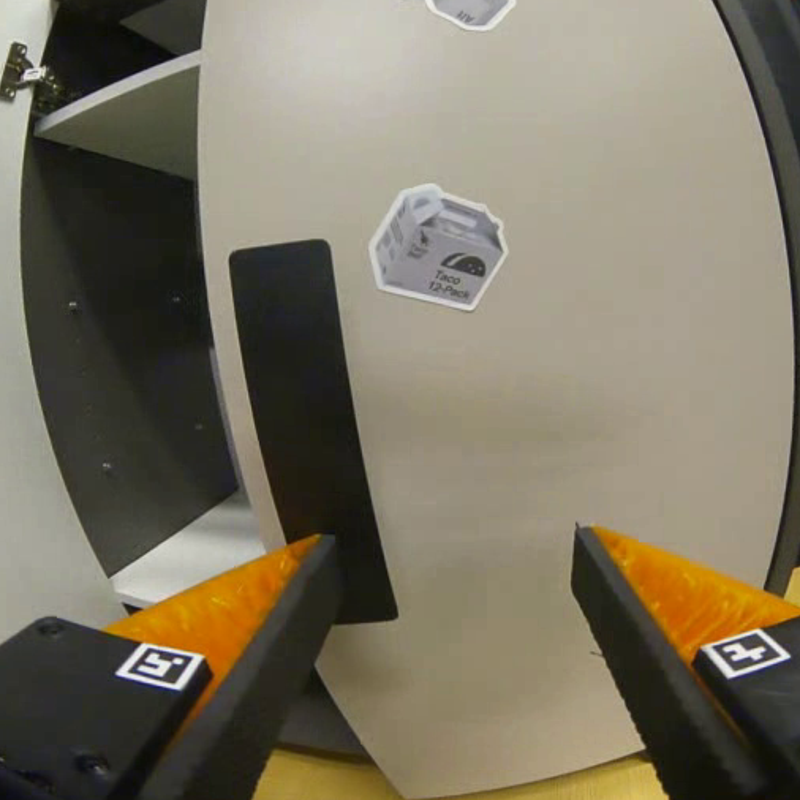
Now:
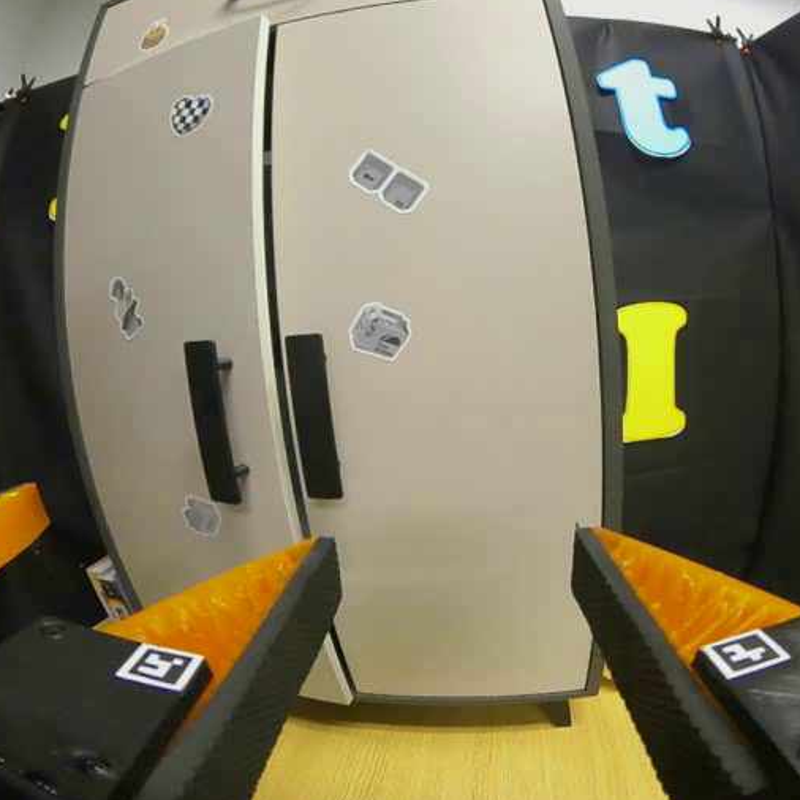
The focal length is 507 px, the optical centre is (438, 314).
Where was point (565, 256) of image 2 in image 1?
[726, 132]
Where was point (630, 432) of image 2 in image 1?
hidden
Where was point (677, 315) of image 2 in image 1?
hidden
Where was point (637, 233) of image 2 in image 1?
hidden
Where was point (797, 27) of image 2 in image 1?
out of view
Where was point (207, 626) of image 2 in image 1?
on the gripper
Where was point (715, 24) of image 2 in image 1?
out of view
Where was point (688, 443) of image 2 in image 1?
hidden
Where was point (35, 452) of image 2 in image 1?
hidden
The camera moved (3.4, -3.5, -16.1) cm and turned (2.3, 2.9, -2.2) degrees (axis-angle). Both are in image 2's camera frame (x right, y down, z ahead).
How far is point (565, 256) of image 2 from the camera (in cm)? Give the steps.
In image 1: (726, 132)
Lens distortion: too large to triangulate
Depth ~ 36.7 cm
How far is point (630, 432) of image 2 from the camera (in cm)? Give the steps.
In image 1: hidden, so can't triangulate
Depth ~ 97.6 cm
